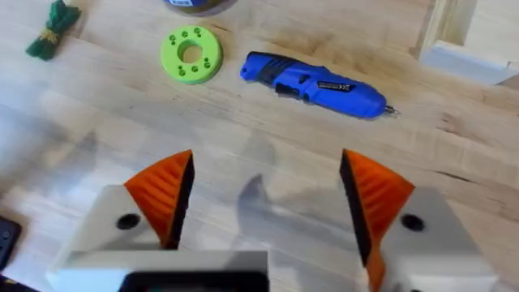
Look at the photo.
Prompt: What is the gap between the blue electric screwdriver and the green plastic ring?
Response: 3.6 centimeters.

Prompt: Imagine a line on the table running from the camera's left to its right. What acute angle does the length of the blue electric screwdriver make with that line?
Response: 23°.

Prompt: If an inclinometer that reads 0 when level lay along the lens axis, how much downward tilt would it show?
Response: 82°.

